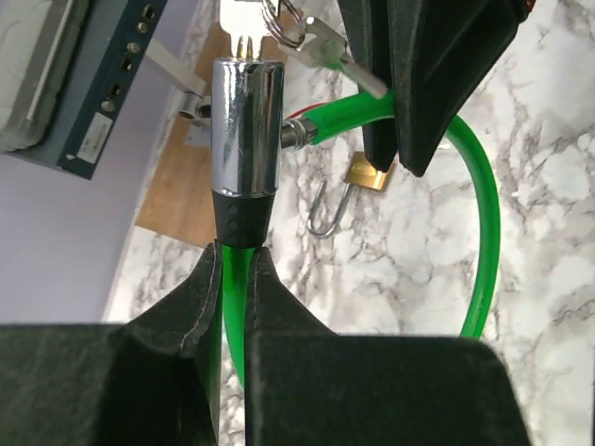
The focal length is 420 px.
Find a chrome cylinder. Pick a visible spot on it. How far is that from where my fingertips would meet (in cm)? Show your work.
Where the fingertips would meet: pixel (239, 257), depth ≈ 14.9 cm
Chrome cylinder: pixel (246, 85), depth ≈ 11.4 cm
Ahead = object depth - fingertip depth = 11.4 - 14.9 = -3.5 cm
Right of the fingertips ≈ 0.3 cm
Down from the fingertips ≈ -5.1 cm
Straight-line distance = sqrt(ahead^2 + right^2 + down^2) = sqrt((-3.5)^2 + 0.3^2 + (-5.1)^2) = 6.2 cm
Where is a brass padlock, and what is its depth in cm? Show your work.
Position in the image: (362, 174)
Opposite edges: (350, 166), (388, 180)
Span in the image = sqrt((388 - 350)^2 + (180 - 166)^2) = 40 px
True span ≈ 5.4 cm
Distance = focal length * true span / span in the image = 420 * 5.4 / 40 = 56.7 cm
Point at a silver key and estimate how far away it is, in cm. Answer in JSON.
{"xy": [241, 18], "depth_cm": 11.3}
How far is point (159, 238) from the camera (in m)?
0.756
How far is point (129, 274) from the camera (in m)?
0.774
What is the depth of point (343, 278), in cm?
52.6
